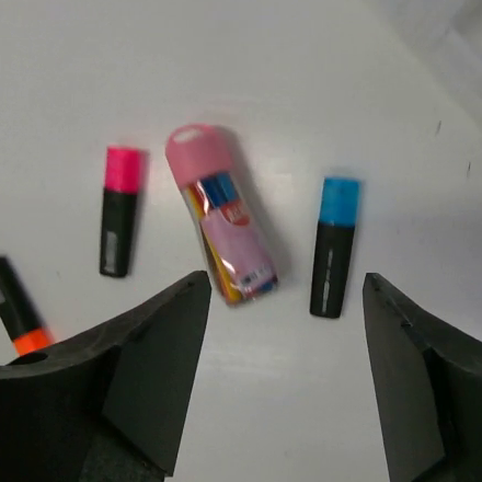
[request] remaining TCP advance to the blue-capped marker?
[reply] Looks like 4.4 inches.
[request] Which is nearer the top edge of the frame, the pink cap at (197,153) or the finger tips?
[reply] The pink cap at (197,153) is nearer the top of the frame than the finger tips.
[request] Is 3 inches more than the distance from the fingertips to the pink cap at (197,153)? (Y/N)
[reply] N
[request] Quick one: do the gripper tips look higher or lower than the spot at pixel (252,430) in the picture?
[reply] The gripper tips are higher in the picture.
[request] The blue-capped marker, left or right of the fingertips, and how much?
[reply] I'd say 1.1 inches right.
